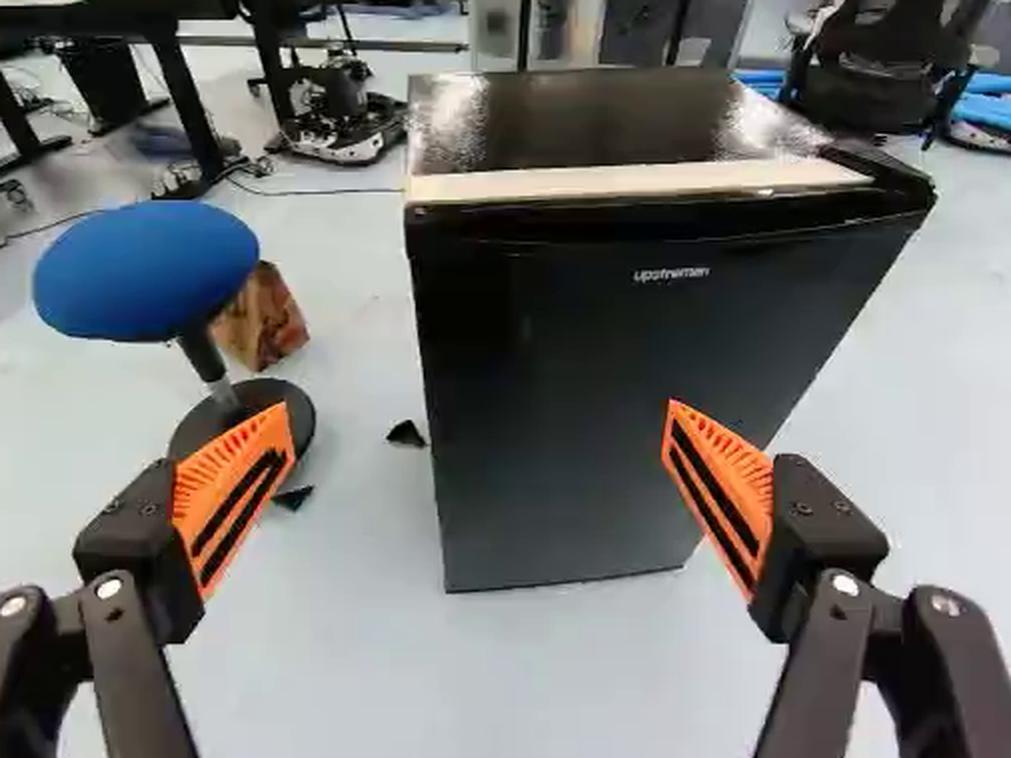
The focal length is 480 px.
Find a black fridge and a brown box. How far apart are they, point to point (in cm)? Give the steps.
Black fridge: at (634, 351), depth ≈ 49.0 cm
Brown box: at (262, 319), depth ≈ 122.1 cm
Difference across the image ≈ 70.4 cm
Depth difference = 122.1 - 49.0 = 73.1 cm
Total distance = √(difference across the image² + depth difference²) = √(70.4² + 73.1²) = 101.5 cm
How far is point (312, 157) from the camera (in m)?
2.368
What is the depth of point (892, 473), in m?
1.061
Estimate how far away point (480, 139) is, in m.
0.497
